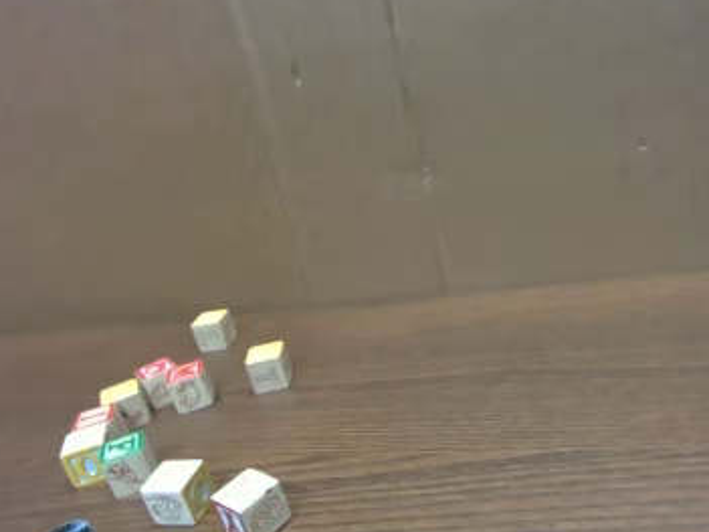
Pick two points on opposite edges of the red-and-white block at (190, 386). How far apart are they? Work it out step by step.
Actual size ~ 4.0 cm
Edges: (183, 364), (198, 410)
Size in pixels = sqrt((198 - 183)**2 + (410 - 364)**2) = 48 px
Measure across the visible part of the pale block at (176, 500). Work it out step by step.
Actual size ~ 4.0 cm
Edges: (176, 460), (176, 524)
Size in pixels = 524 - 460 = 64 px
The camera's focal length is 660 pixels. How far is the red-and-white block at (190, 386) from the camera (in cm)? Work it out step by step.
Depth = focal length * actual size / size in pixels = 660 * 4.0 / 48 = 55.0 cm
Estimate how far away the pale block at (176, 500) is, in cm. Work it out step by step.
Depth = focal length * actual size / size in pixels = 660 * 4.0 / 64 = 41.2 cm
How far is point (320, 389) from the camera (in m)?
0.53
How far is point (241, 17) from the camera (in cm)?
58.1
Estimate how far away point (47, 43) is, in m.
0.65
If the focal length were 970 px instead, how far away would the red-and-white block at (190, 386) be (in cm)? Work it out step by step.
Depth = focal length * actual size / size in pixels = 970 * 4.0 / 48 = 80.8 cm
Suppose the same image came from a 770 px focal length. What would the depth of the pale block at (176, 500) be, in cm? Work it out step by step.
Depth = focal length * actual size / size in pixels = 770 * 4.0 / 64 = 48.1 cm
